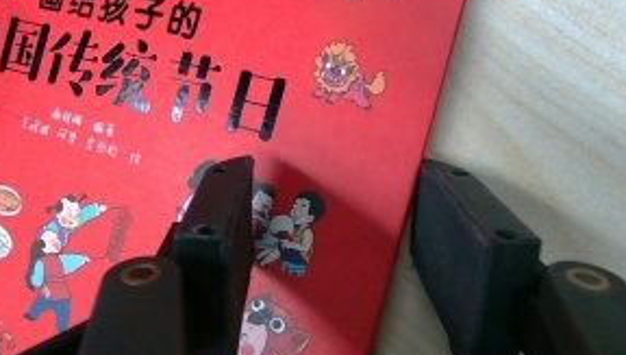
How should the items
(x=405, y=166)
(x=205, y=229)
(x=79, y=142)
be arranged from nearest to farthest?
(x=205, y=229) → (x=405, y=166) → (x=79, y=142)

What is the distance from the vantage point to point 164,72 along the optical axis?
109mm

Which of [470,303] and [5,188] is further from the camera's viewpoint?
[5,188]

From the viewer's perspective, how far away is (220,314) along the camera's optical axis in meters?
0.072

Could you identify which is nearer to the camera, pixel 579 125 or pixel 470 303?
pixel 470 303

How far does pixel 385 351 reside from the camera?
0.352 feet

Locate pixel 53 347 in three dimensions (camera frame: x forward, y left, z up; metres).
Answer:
(0.062, 0.035, -0.023)

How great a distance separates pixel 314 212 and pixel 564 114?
0.059m

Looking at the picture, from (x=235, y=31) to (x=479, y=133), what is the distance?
0.060 meters

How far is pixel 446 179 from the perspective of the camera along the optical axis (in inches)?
3.36

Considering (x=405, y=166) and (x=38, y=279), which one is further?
(x=38, y=279)

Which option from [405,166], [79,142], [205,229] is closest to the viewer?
[205,229]

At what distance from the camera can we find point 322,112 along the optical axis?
0.098m

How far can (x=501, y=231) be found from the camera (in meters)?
0.070

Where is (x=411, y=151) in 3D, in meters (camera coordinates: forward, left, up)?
(0.093, -0.019, 0.005)

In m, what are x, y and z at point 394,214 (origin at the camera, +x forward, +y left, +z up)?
(0.094, -0.016, -0.007)

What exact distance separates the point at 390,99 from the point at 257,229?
3.8cm

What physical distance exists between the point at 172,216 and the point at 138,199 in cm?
1.0

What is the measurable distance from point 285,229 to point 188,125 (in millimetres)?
33

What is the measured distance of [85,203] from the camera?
4.48 inches

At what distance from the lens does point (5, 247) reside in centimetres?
12.2

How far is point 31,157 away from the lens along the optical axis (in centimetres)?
12.1

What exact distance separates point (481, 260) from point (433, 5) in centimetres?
5.1
